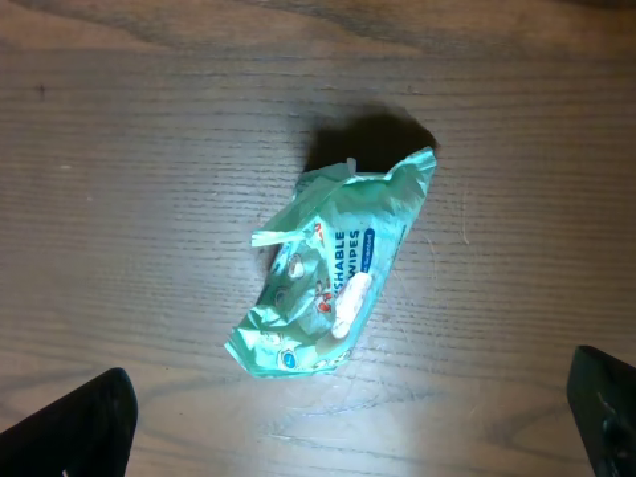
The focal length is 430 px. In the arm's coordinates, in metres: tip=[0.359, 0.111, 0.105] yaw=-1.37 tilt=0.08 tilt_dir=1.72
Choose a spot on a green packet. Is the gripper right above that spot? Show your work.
Green packet: pixel (343, 224)
Going straight down, the gripper lands at: (354, 253)
Error right in the image ≈ -0.004 m
Error up in the image ≈ 0.011 m
Image right, in the arm's axes = (cos(yaw), sin(yaw)) = (cos(-1.37), sin(-1.37)) = (0.199, -0.980)
Image up, in the arm's axes = (-sin(yaw), cos(yaw)) = (0.980, 0.199)
Move = error right × image right + error up × image up = -0.004 × (0.199, -0.980) + 0.011 × (0.980, 0.199) = (0.010, 0.006) m
Goal = tip + move = (0.359, 0.111) + (0.010, 0.006) = (0.369, 0.117) m
Distance to move = √(0.010² + 0.006²) = 0.012 m
Lined up (within 0.02 m)? 0.012 < 0.02, so yes
